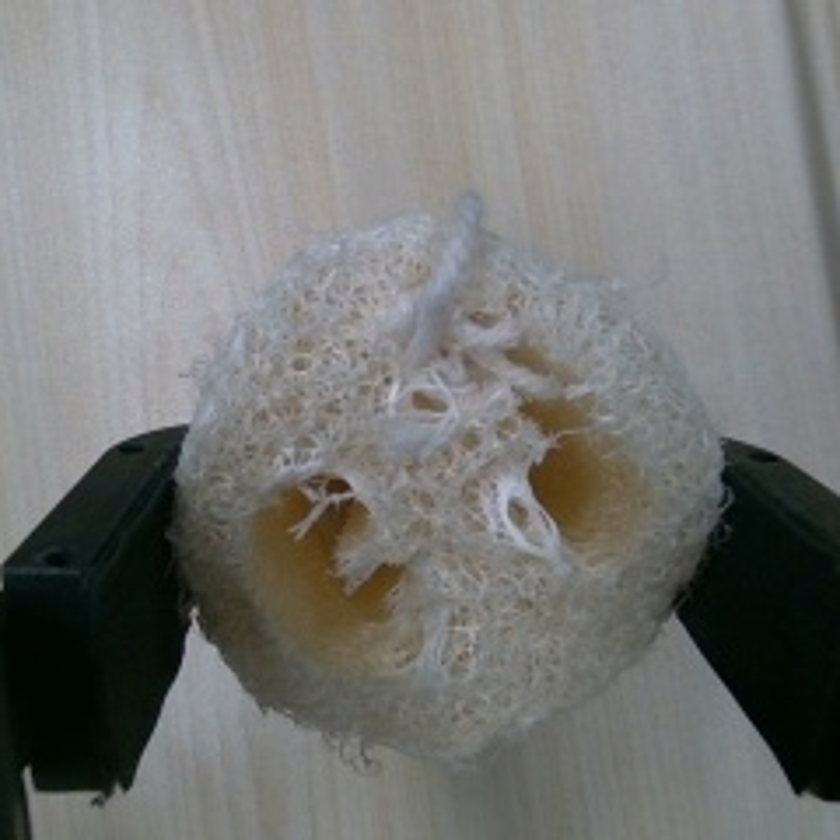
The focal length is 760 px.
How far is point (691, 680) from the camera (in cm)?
16.3
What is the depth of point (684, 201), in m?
0.163
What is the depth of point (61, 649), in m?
0.067
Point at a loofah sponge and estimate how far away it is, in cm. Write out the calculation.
Pixel: (449, 470)
Edges: (253, 312), (614, 674)
Apparent span = sqrt((614 - 253)^2 + (674 - 312)^2) = 511 px
True span: about 4.8 cm
Depth = focal length * true span / apparent span = 760 * 4.8 / 511 = 7.1 cm
